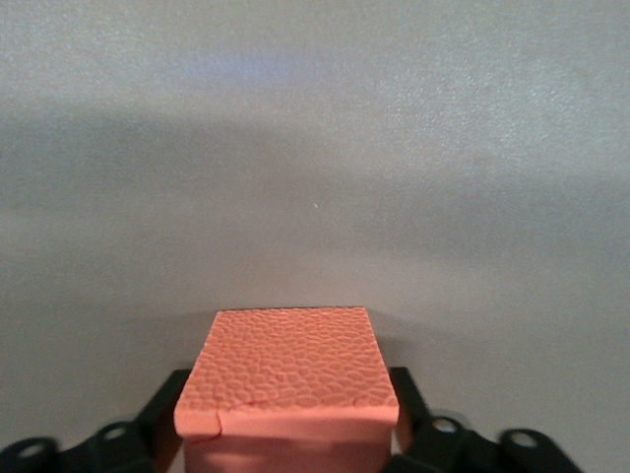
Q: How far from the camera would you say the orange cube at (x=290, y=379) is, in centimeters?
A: approximately 11.1 centimeters
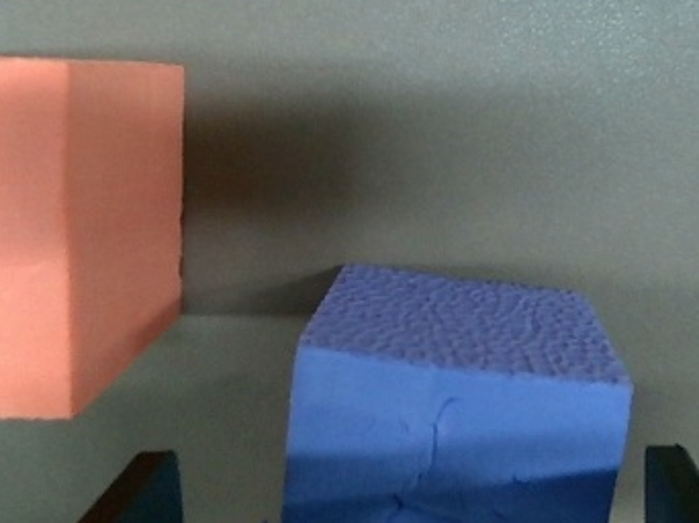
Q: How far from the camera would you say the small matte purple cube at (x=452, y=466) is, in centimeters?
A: approximately 13.5 centimeters
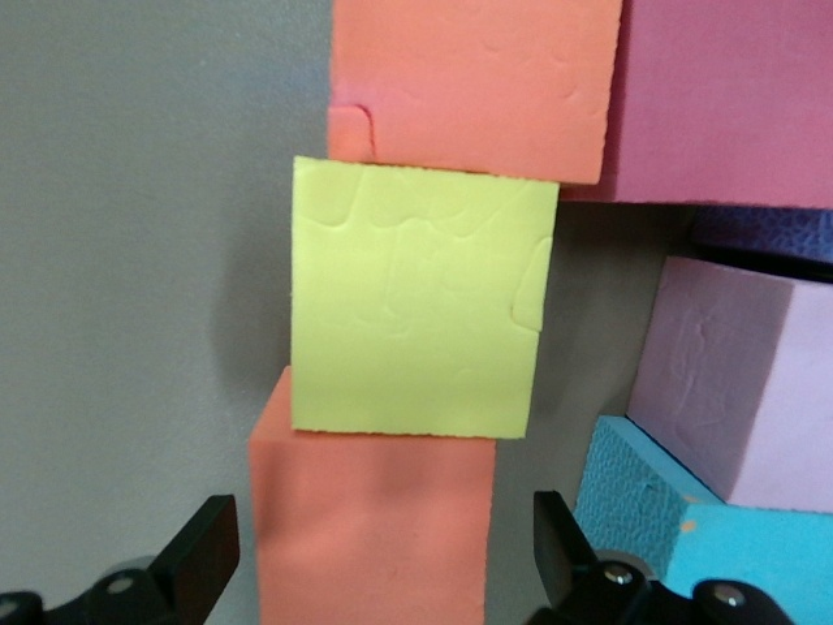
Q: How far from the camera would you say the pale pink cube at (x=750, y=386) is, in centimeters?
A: approximately 13.6 centimeters
